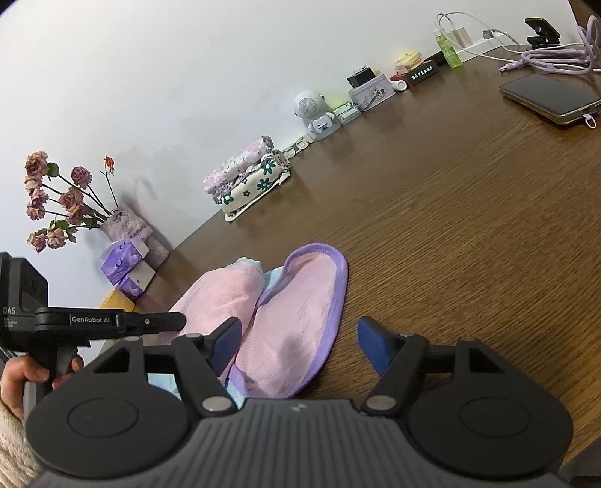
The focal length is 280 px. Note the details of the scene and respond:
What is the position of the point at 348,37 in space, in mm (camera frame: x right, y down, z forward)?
(131, -589, 589)

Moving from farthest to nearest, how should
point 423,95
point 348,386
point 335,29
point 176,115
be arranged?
1. point 176,115
2. point 335,29
3. point 423,95
4. point 348,386

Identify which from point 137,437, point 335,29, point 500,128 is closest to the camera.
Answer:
point 137,437

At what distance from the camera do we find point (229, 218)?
0.610 meters

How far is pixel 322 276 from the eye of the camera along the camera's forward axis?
231 mm

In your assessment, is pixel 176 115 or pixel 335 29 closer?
pixel 335 29

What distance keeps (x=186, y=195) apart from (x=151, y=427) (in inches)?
34.47

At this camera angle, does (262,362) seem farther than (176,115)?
No

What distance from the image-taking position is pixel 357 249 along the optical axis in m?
0.237

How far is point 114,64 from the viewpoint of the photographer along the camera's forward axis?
0.577 meters

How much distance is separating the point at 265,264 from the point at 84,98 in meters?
0.914

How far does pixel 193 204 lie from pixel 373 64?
2.269 ft

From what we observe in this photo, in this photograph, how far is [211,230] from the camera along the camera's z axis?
0.688 metres

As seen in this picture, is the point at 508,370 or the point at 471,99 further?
the point at 471,99

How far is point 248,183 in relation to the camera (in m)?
0.569

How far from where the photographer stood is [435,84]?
18.36 inches

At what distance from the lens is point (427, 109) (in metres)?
0.382

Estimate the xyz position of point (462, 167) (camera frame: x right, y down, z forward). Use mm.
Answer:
(149, -79, 219)

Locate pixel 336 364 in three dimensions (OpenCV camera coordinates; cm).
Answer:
(2.2, 6.9, 16.2)

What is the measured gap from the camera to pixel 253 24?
1.849 ft

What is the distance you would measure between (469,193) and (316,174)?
0.308 meters

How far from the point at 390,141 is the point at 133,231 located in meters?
0.776

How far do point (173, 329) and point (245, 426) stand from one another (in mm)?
222
